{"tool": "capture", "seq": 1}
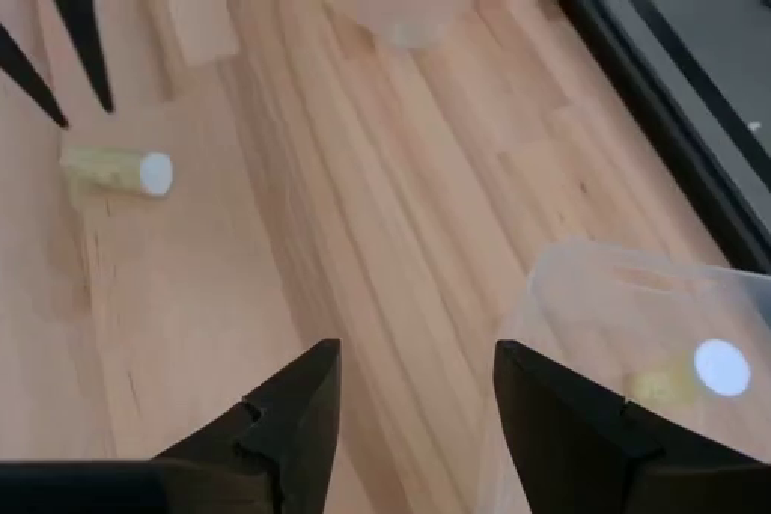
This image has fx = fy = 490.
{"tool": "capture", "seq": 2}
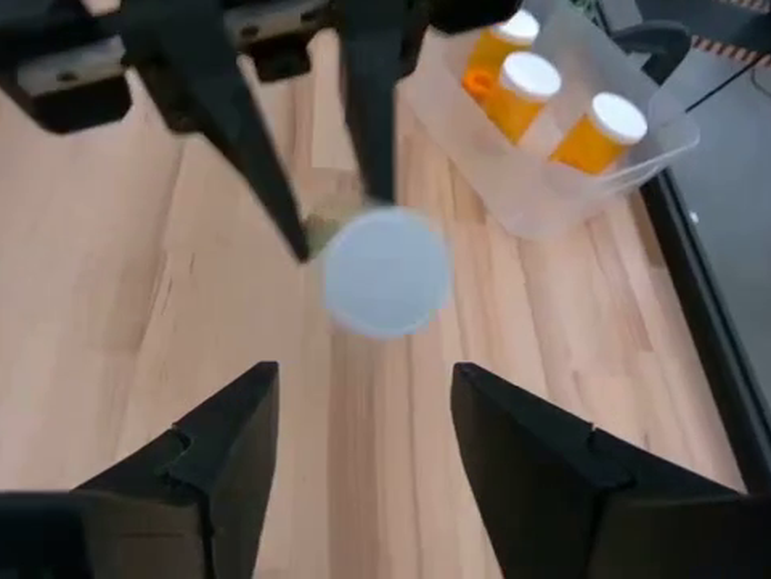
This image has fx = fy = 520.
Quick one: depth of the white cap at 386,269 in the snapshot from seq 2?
About 0.107 m.
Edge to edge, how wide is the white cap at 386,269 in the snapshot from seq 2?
About 0.026 m.
